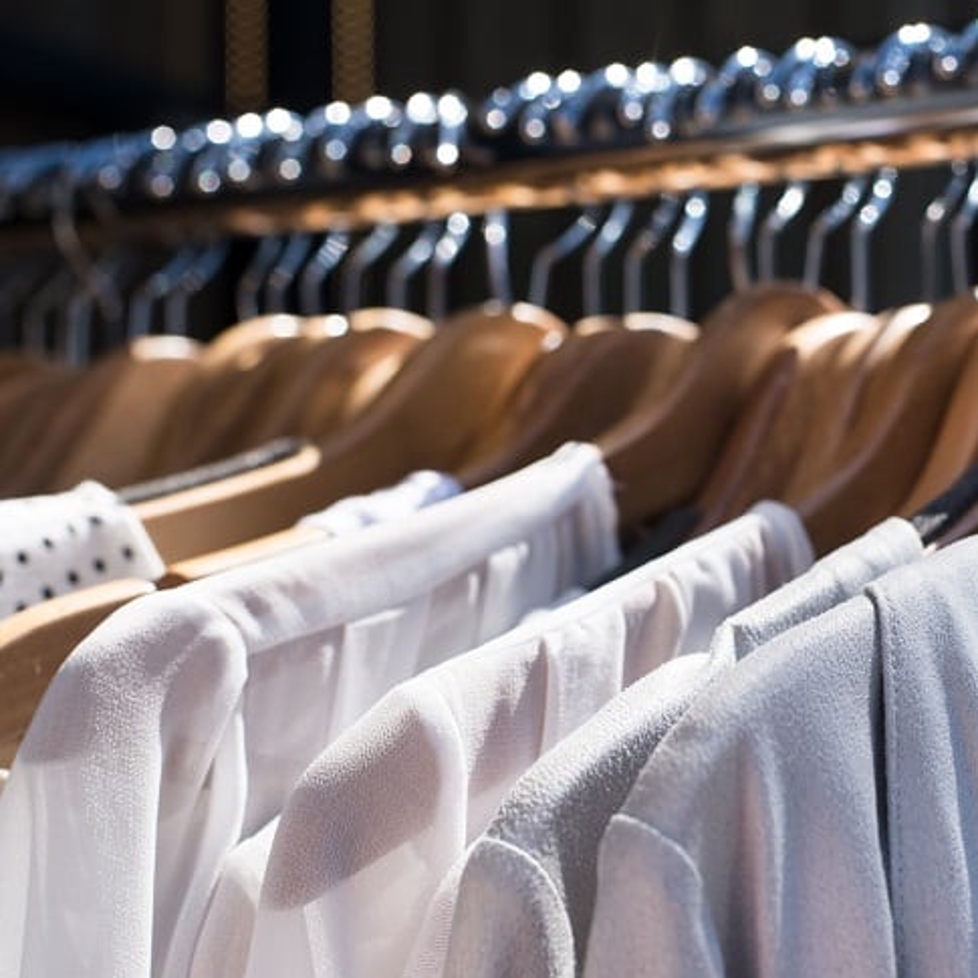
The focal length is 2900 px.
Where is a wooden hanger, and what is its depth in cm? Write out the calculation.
Position in the image: (372, 442)
Endpoints: (166, 555), (561, 325)
Span in the image = sqrt((561 - 166)^2 + (555 - 325)^2) = 457 px
Physical span ≈ 22.2 cm
Distance from the camera = focal length * physical span / span in the image = 2900 * 22.2 / 457 = 140.9 cm
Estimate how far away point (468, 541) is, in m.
1.18
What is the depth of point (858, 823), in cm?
94.3
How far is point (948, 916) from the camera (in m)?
0.95
